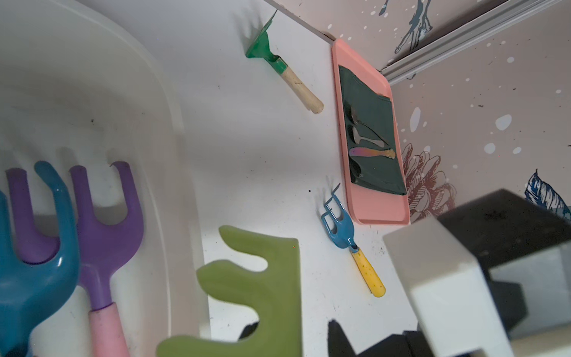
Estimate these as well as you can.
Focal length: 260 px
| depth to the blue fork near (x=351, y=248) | 17.2 inches |
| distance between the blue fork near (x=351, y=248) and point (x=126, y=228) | 13.4 inches |
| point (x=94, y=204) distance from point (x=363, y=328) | 16.7 inches |
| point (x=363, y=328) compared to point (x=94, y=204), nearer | point (x=94, y=204) |
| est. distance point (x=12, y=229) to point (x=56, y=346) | 3.2 inches |
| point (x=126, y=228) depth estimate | 8.1 inches |
